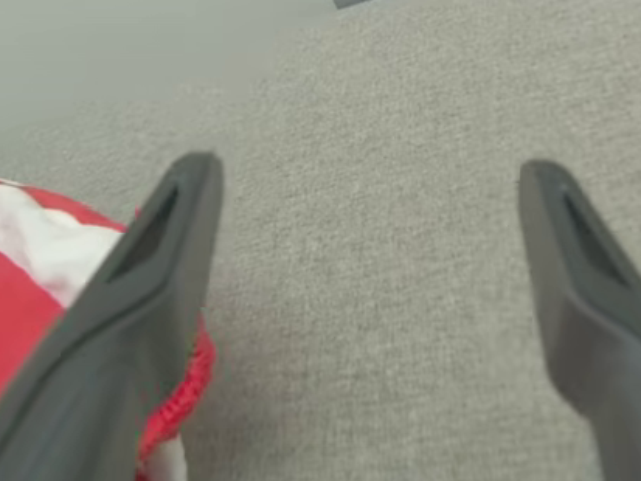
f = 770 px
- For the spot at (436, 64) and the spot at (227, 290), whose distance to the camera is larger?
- The farther one is the spot at (436, 64).
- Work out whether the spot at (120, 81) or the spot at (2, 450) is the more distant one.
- The spot at (120, 81), by depth.
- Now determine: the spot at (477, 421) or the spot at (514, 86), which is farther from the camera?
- The spot at (514, 86), I'd say.
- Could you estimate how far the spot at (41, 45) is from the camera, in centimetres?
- 73 cm, roughly.
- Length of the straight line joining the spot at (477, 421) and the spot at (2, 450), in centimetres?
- Straight line: 12 cm.
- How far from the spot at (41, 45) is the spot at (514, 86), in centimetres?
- Estimated: 60 cm.
